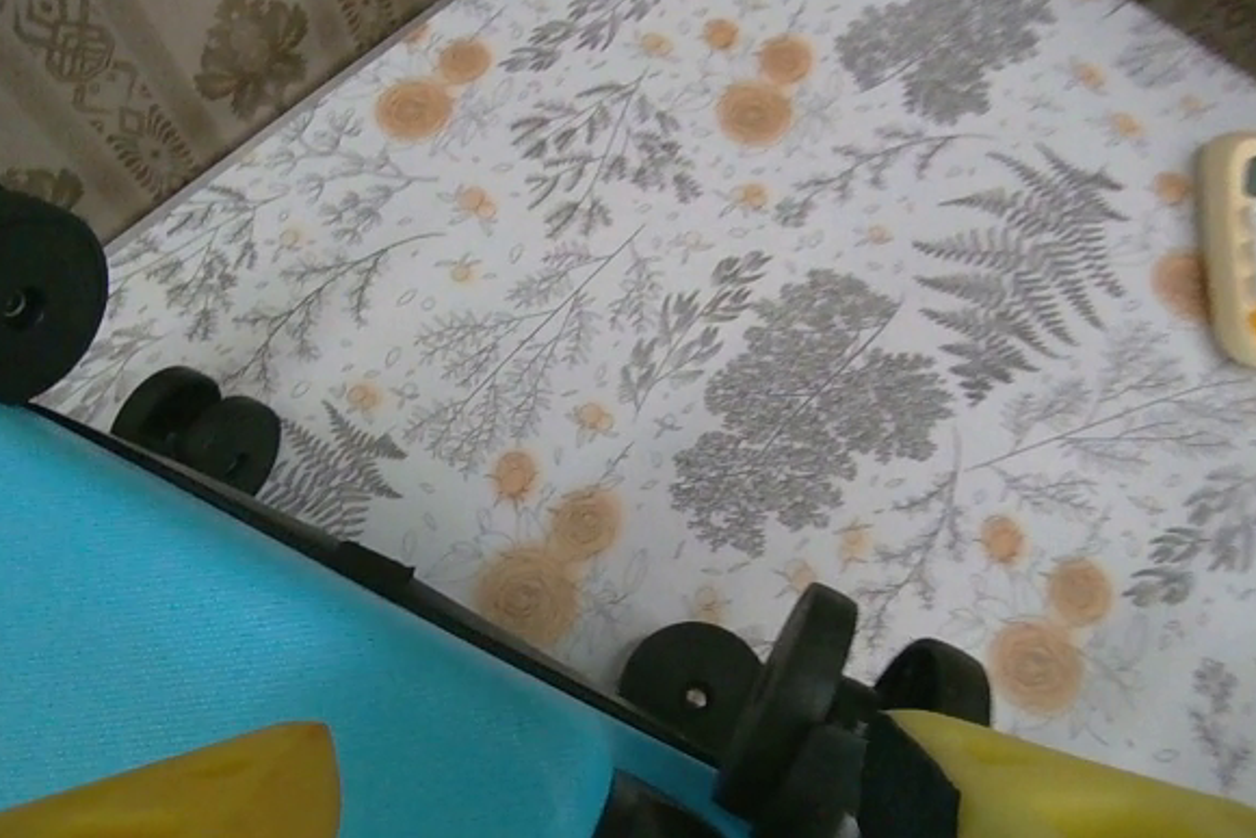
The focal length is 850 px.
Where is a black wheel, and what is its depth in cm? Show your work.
Location: (795, 687)
Edge pixels: (734, 811), (842, 596)
Apparent size = √((842 - 734)² + (811 - 596)²) = 241 px
Actual size ≈ 5.3 cm
Depth = focal length × actual size / apparent size = 850 × 5.3 / 241 = 18.7 cm
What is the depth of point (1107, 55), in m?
0.464
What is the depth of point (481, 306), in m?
0.410
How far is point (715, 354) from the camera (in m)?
0.404
